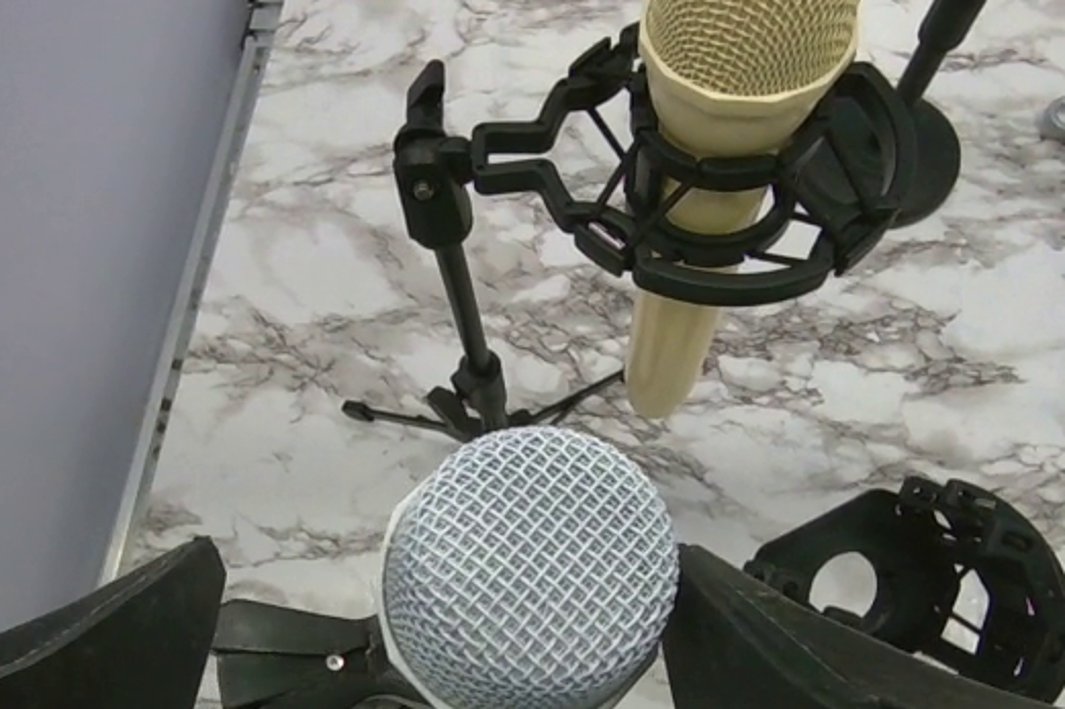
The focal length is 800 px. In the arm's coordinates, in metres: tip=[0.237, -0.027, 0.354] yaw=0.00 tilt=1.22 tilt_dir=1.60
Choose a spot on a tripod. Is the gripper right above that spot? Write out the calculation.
Tripod: pixel (434, 162)
Spot straight below the gripper: (443, 564)
Offset right in the picture: about -0.008 m
Offset up in the picture: about 0.121 m
Picture right, in the arm's axes = (cos(yaw), sin(yaw)) = (cos(0.00), sin(0.00)) = (1.000, 0.000)
Picture up, in the arm's axes = (-sin(yaw), cos(yaw)) = (0.000, 1.000)
Move = offset right * picture right + offset up * picture up = -0.008 * (1.000, 0.000) + 0.121 * (0.000, 1.000) = (-0.008, 0.121) m
New position = tip + move = (0.237, -0.027) + (-0.008, 0.121) = (0.229, 0.094) m
Length of the move = sqrt((-0.008)^2 + 0.121^2) = 0.121 m
Lined up (within 0.02 m)? 0.121 >= 0.02, so no
